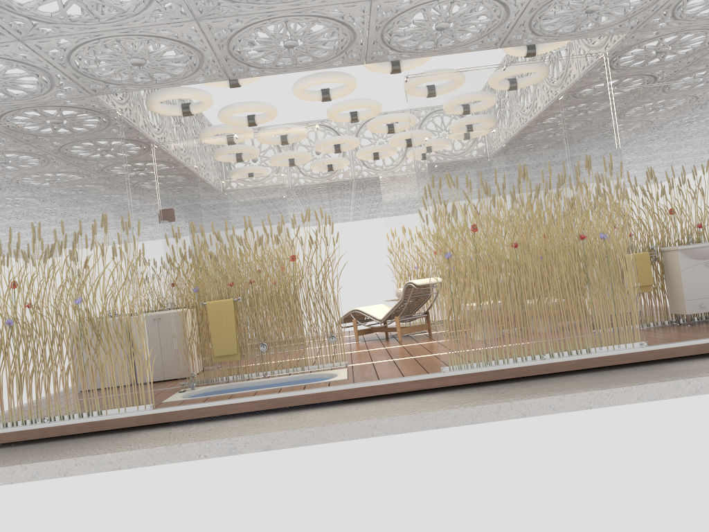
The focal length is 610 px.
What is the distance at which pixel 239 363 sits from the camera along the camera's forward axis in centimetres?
650

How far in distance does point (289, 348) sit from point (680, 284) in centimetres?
411

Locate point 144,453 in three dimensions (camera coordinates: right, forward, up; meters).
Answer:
(-1.56, 4.56, -1.39)

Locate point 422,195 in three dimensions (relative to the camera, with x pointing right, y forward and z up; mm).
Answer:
(592, 5328, 610)

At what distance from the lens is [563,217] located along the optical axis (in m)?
5.34

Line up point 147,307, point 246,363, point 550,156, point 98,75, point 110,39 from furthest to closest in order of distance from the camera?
point 147,307
point 246,363
point 550,156
point 98,75
point 110,39

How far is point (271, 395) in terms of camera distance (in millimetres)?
5274

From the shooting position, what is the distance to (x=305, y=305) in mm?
6528

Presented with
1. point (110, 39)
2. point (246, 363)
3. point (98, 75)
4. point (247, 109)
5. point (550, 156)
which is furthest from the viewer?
point (247, 109)

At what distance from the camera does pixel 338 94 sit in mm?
6996

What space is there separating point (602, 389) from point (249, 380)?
3424 millimetres

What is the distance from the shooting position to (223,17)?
424 cm

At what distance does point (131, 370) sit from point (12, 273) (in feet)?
4.32

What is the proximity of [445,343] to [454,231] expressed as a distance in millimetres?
978

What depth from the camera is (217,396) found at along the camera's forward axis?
18.2 feet

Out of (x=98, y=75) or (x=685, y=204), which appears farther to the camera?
(x=685, y=204)

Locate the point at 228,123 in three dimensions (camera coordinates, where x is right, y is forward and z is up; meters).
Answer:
(-1.54, 7.55, 1.75)

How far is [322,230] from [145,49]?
8.58 feet

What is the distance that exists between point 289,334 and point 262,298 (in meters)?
0.48

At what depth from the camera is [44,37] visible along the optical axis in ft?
13.8

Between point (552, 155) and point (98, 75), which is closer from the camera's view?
point (98, 75)

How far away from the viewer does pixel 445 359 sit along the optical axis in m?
5.29

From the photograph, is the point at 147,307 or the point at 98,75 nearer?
the point at 98,75
